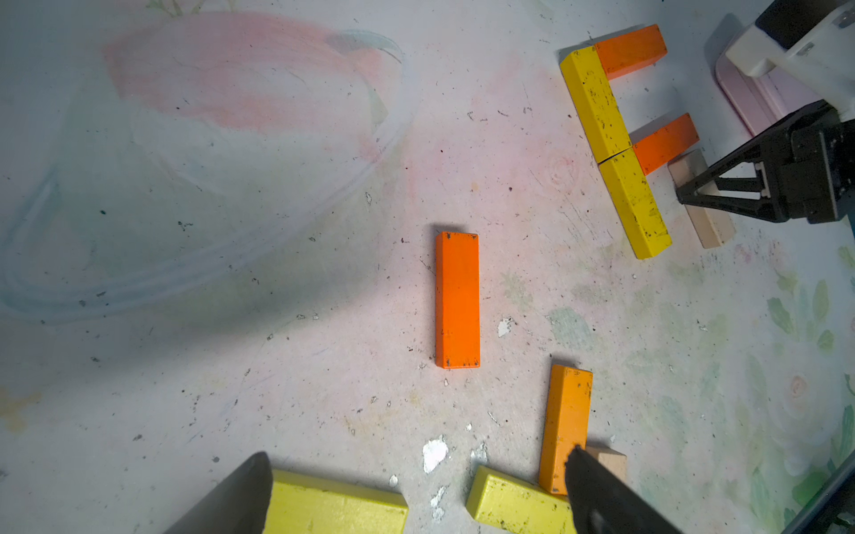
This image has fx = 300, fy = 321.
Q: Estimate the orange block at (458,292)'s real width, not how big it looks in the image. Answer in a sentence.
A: To grasp the orange block at (458,292), the gripper must open about 31 mm.
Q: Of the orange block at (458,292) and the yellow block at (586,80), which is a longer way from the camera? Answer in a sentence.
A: Of the orange block at (458,292) and the yellow block at (586,80), the more remote from the camera is the yellow block.
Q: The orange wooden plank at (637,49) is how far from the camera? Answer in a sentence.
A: The z-distance from the camera to the orange wooden plank at (637,49) is 271 mm.
